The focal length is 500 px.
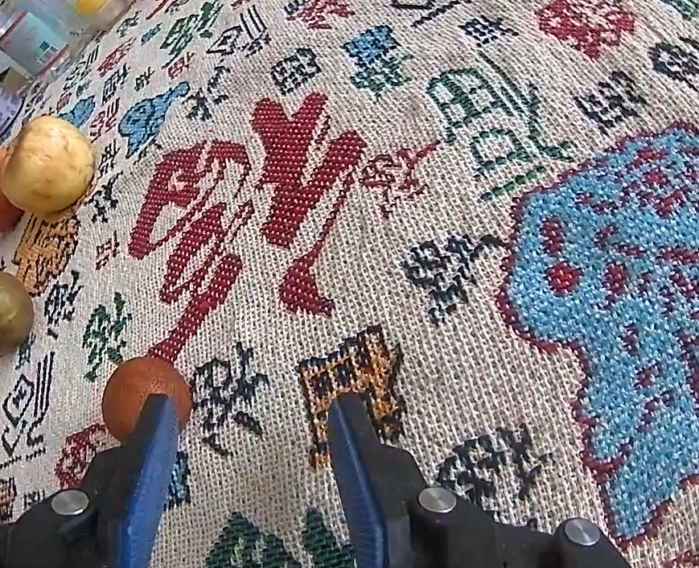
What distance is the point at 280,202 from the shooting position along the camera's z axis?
0.626 ft

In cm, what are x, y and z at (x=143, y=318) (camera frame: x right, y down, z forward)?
(-8.7, 1.5, 19.7)

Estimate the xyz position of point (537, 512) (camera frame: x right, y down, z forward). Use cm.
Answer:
(4.8, 5.4, 10.5)

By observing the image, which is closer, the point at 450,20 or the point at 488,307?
the point at 488,307

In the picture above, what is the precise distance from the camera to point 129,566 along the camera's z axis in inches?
2.46

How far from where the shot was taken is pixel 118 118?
299 millimetres

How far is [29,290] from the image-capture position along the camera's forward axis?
258mm

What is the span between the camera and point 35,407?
0.680ft

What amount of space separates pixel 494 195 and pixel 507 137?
0.91 inches

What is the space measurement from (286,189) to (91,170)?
0.16 meters

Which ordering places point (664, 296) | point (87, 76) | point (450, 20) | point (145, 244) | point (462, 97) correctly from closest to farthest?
1. point (664, 296)
2. point (462, 97)
3. point (450, 20)
4. point (145, 244)
5. point (87, 76)

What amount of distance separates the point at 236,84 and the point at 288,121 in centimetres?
4.7

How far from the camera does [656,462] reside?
96mm

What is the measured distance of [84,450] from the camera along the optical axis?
17.9 centimetres

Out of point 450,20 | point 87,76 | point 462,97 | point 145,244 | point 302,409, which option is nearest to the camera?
point 302,409

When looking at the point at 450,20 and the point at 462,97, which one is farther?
the point at 450,20

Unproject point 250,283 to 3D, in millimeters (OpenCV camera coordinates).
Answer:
(-36, 0, 178)

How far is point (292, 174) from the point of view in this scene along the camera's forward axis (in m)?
0.20

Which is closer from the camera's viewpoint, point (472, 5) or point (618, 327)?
point (618, 327)

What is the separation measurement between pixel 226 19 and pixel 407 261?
23.6 centimetres

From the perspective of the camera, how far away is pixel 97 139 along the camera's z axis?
0.30m

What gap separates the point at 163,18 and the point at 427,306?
14.31 inches

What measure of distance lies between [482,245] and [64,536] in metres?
0.13
